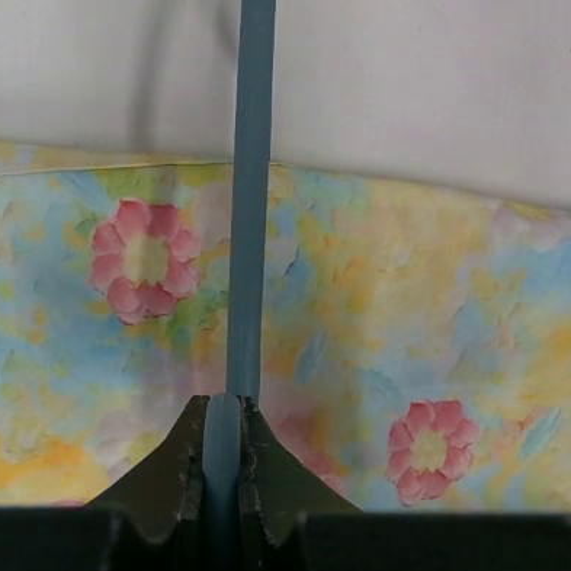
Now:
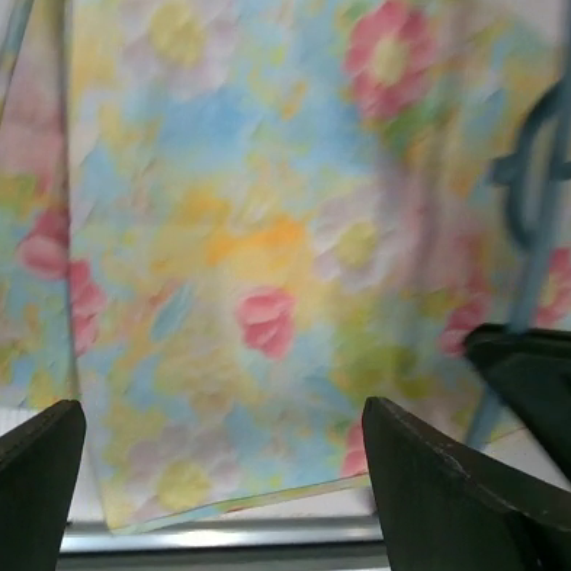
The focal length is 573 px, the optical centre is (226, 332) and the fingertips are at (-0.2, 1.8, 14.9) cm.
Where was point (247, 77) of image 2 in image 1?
out of view
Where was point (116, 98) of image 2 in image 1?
out of view
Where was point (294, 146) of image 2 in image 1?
[52, 369]
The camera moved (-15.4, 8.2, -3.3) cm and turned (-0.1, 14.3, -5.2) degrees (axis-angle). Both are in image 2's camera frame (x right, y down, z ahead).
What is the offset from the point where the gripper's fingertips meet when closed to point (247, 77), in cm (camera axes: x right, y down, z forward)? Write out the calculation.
In image 1: out of view, so can't triangulate
Depth: about 22.6 cm
Right of the camera = (x - centre x) * depth / focal length = (247 - 226) * 22.6 / 573 = 0.8 cm
Down from the camera = (y - centre y) * depth / focal length = (77 - 332) * 22.6 / 573 = -10.1 cm
Offset = (right, down, depth) - fingertips = (0.8, -10.1, 22.6) - (-0.2, 1.8, 14.9) = (1.0, -11.9, 7.7) cm
Between the fingers? no
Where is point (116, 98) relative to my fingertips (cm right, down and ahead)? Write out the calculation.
In image 1: out of view, so can't triangulate
Depth: about 21.2 cm
Right of the camera = (x - centre x) * depth / focal length = (116 - 226) * 21.2 / 573 = -4.1 cm
Down from the camera = (y - centre y) * depth / focal length = (98 - 332) * 21.2 / 573 = -8.7 cm
Offset = (right, down, depth) - fingertips = (-4.1, -8.7, 21.2) - (-0.2, 1.8, 14.9) = (-3.9, -10.5, 6.3) cm
Between the fingers? no
